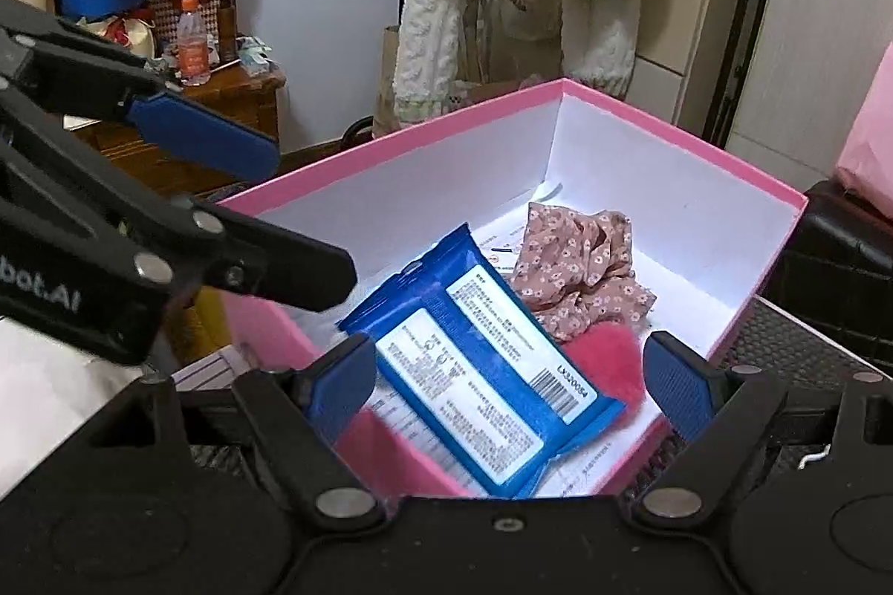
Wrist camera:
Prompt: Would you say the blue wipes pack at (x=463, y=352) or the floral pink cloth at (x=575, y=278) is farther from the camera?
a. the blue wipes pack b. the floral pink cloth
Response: b. the floral pink cloth

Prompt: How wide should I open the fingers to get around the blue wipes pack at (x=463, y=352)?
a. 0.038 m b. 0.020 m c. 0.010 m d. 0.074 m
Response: d. 0.074 m

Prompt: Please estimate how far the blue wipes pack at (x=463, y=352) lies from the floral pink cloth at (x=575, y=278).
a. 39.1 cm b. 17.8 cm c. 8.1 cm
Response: c. 8.1 cm

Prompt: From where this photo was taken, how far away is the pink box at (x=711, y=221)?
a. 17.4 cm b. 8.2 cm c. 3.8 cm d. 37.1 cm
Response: d. 37.1 cm

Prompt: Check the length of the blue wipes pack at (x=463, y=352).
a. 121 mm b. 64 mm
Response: a. 121 mm

